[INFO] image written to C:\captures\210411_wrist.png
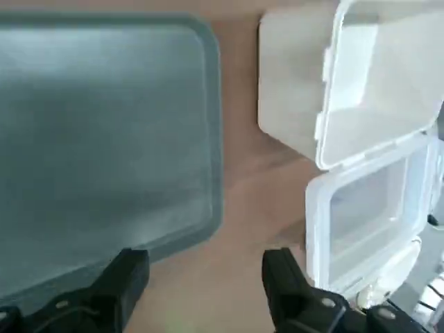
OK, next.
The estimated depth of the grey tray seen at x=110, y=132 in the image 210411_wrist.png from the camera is 0.24 m.
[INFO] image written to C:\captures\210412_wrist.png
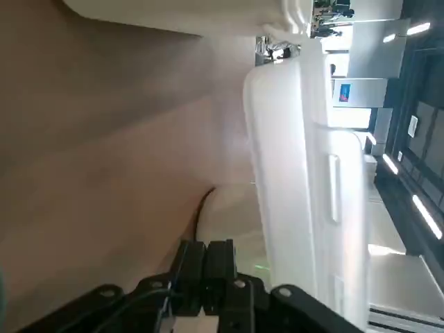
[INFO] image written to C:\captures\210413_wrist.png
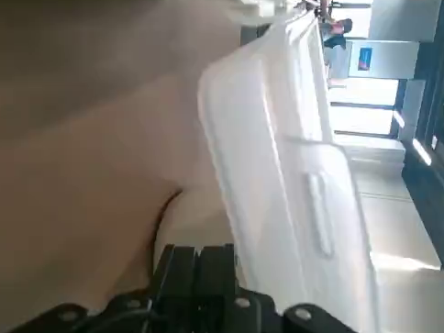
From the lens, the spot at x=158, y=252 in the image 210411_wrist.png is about 0.32 m away.
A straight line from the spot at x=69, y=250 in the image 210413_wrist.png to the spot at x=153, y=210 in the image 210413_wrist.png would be 0.11 m long.
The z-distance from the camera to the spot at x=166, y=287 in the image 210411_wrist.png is 0.36 m.
